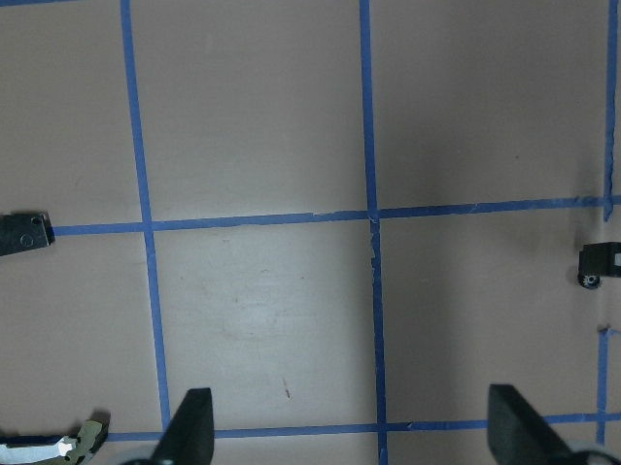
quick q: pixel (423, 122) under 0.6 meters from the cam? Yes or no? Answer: yes
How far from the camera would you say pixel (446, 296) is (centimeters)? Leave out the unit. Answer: 48.1
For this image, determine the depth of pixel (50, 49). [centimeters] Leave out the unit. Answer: 45.9
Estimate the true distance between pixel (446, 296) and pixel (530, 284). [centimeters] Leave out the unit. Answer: 8.9
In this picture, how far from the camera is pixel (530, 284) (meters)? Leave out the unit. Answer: 0.477
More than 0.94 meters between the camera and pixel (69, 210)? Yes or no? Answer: no
